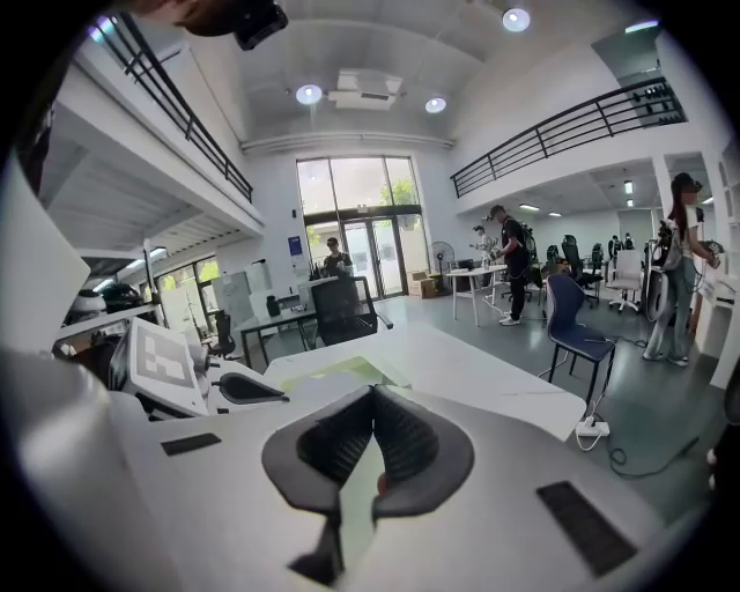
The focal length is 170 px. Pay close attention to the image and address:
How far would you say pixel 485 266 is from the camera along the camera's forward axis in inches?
91.87

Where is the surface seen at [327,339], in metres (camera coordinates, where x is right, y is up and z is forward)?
(-0.381, -0.336, 1.392)

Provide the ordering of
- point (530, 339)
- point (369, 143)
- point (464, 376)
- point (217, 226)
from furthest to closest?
1. point (369, 143)
2. point (217, 226)
3. point (530, 339)
4. point (464, 376)

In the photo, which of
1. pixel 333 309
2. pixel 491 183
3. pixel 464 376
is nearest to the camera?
pixel 464 376

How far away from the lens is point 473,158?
13.256 feet

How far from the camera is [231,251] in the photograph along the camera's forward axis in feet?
12.362

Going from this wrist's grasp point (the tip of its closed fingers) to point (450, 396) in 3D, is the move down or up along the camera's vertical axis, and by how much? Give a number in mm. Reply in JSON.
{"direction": "down", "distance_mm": 178}

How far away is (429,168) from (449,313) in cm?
481.1

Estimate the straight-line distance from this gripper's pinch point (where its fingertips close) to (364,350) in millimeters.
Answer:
578

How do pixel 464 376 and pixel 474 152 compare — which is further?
pixel 474 152

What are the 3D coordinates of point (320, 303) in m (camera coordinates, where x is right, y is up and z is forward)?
(-0.454, -0.044, 1.454)

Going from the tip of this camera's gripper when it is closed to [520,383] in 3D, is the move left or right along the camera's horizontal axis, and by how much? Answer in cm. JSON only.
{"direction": "right", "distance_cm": 36.4}

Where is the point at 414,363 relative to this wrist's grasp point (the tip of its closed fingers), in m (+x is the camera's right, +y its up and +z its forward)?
(0.135, -0.155, 0.427)

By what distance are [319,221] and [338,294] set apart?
3701mm

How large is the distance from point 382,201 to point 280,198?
286.1 cm

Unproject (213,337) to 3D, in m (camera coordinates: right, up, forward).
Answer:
(-4.134, -0.995, 3.525)

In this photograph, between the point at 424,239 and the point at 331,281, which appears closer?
the point at 331,281

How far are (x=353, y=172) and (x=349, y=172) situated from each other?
4.05 inches

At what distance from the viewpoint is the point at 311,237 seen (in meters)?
4.413

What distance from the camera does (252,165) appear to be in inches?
139.77

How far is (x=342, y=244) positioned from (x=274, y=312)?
3.331 meters

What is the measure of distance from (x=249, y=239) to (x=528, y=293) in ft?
22.261

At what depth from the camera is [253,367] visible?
247.9cm

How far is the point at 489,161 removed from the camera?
356.4 cm

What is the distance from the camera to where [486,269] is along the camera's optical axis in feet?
7.627

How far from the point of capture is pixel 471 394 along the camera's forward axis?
0.351m

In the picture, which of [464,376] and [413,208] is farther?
[413,208]
